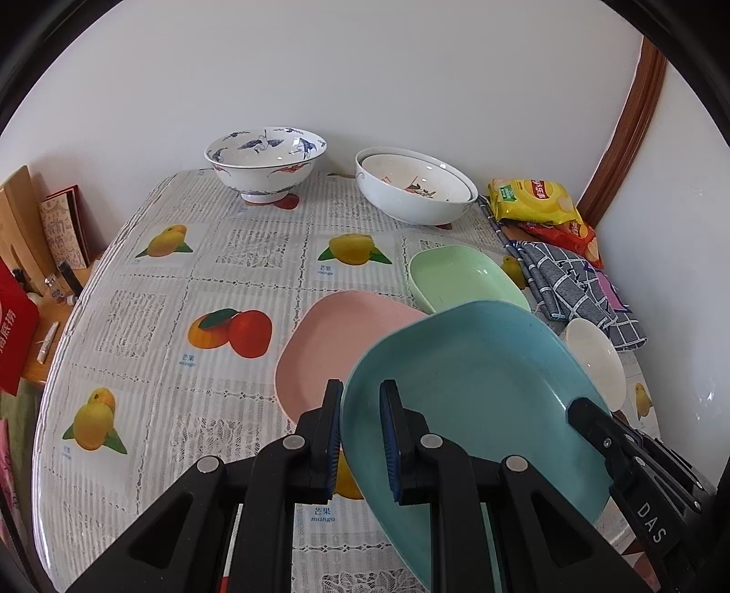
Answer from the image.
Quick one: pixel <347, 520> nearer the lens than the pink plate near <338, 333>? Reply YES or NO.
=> YES
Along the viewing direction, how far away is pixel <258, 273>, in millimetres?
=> About 289 millimetres from the camera.
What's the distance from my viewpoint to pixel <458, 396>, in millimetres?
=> Pixel <458, 396> sits about 142 millimetres away.
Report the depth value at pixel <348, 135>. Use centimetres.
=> Roughly 42.8 centimetres from the viewpoint.
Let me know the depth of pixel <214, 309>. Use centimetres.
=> 25.3 centimetres, roughly.
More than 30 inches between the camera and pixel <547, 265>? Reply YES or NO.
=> NO
